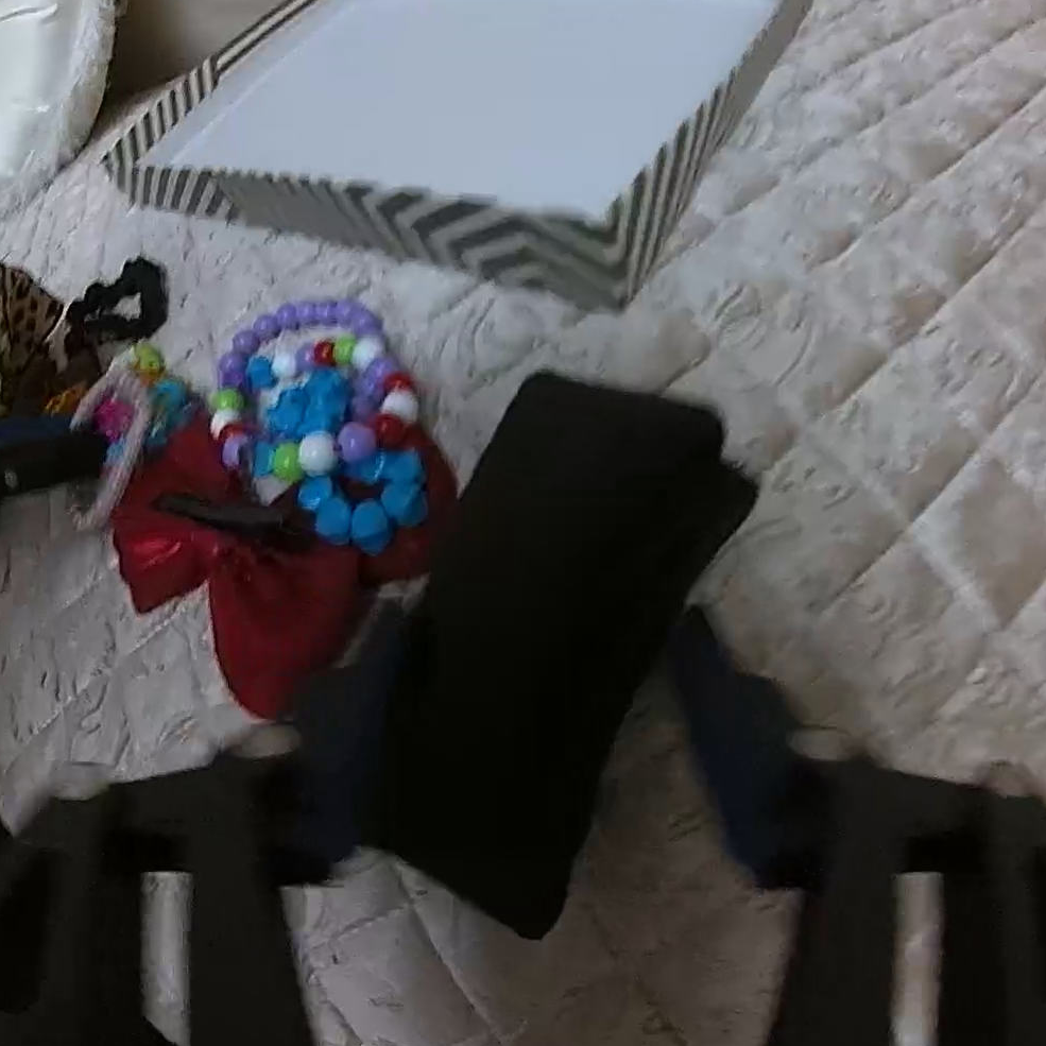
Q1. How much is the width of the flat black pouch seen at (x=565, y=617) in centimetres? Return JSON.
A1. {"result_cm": 4.5}

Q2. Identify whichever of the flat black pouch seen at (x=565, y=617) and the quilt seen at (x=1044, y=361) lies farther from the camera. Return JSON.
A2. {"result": "quilt"}

